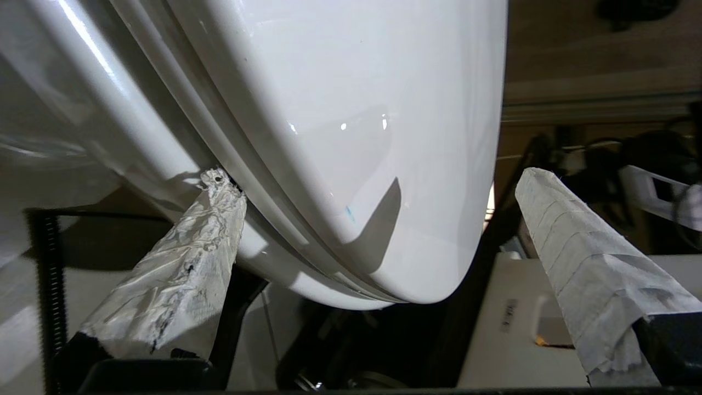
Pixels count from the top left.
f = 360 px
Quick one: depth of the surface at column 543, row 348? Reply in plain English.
Seen from the camera, the surface at column 543, row 348 lies at a depth of 11.4 inches.
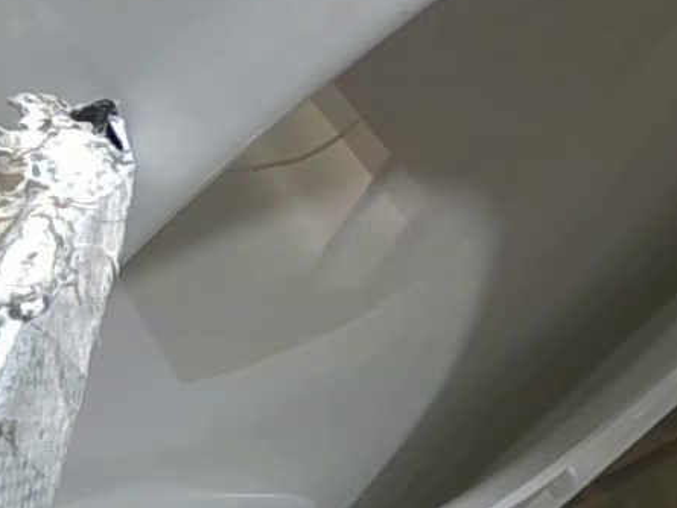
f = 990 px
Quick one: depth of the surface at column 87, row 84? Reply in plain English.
Seen from the camera, the surface at column 87, row 84 lies at a depth of 4.9 inches.
